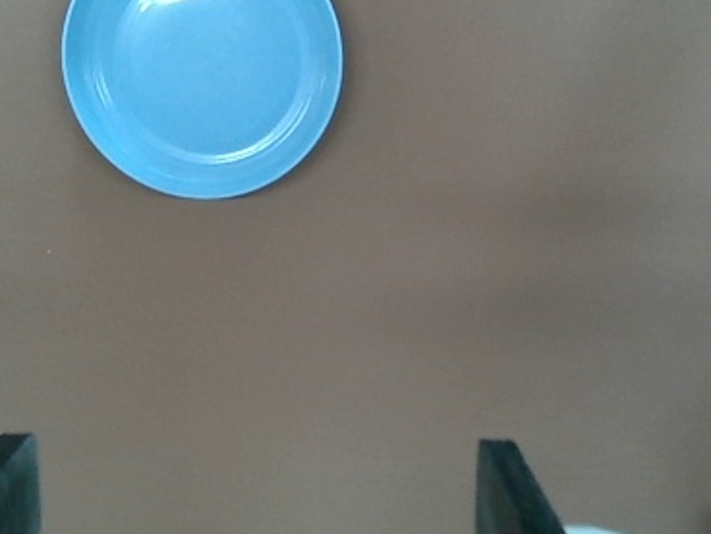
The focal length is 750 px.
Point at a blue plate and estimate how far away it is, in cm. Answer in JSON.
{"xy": [203, 51], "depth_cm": 54.9}
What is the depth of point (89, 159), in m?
0.57
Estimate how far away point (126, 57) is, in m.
0.55
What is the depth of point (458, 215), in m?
0.58
